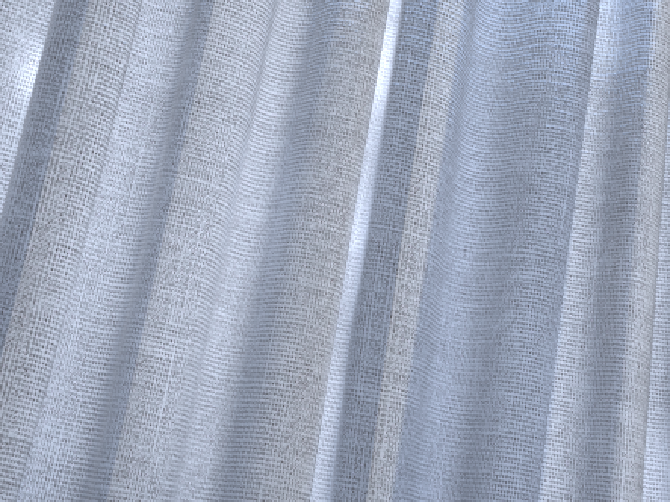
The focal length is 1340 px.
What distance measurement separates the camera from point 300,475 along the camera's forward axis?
119cm

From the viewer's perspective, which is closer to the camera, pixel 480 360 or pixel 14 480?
pixel 14 480

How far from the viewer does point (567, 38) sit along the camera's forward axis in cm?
135

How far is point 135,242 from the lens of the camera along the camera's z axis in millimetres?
1234

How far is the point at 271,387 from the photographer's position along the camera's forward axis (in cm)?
121

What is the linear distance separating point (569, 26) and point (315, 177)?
32 cm

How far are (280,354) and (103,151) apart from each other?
239 mm

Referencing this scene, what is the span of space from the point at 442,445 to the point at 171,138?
1.27 feet

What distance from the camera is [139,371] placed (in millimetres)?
1175

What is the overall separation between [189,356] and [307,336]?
106mm

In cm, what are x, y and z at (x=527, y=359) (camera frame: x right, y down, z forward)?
(18, 10, 127)

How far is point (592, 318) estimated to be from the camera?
133cm

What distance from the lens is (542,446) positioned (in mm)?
1258

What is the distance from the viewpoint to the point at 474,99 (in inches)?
53.8

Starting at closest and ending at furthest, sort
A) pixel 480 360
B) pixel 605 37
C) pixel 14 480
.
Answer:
1. pixel 14 480
2. pixel 480 360
3. pixel 605 37

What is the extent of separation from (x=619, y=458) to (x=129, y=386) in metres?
0.46

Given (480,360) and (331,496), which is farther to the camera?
(480,360)

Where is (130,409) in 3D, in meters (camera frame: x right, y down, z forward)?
(-0.17, 0.14, 1.17)

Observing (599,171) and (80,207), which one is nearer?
(80,207)

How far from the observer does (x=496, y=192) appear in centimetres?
134

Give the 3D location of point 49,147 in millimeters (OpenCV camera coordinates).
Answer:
(-246, -90, 1180)

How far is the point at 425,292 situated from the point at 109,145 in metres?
0.32

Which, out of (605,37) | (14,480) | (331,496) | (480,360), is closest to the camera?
(14,480)
